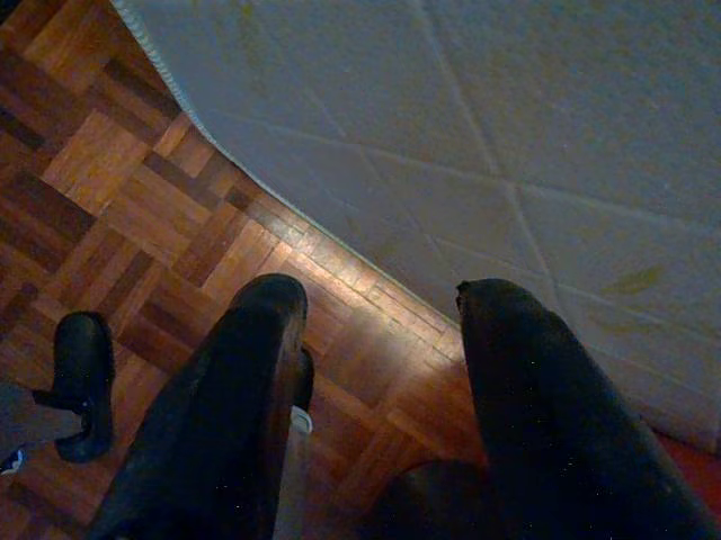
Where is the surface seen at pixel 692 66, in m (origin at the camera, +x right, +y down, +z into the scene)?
(0.069, -0.041, 0.095)

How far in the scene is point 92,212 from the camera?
631mm

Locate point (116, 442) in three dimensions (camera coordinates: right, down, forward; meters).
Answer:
(-0.343, 0.249, 0.636)

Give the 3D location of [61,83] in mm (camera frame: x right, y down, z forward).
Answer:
(-412, -249, 624)

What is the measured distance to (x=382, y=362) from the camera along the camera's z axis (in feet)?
2.194

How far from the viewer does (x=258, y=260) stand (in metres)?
0.650

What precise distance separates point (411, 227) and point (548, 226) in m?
0.156

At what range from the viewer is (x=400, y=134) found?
190mm

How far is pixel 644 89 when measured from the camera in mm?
106

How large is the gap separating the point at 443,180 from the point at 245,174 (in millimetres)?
493

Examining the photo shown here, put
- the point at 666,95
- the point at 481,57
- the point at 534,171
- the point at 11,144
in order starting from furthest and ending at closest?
1. the point at 11,144
2. the point at 534,171
3. the point at 481,57
4. the point at 666,95

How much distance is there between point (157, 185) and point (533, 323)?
653mm

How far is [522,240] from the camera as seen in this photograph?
213mm

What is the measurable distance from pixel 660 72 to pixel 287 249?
579 millimetres

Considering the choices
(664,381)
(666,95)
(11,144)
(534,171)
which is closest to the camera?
(666,95)

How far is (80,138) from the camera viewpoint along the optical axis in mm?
627

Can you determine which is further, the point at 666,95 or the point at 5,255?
the point at 5,255

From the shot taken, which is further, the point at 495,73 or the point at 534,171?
the point at 534,171

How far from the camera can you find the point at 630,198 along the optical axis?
142 millimetres

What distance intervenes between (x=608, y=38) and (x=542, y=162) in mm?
54

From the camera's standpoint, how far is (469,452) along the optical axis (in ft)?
2.233

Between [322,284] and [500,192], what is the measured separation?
490 millimetres

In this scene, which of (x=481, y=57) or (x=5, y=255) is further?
(x=5, y=255)
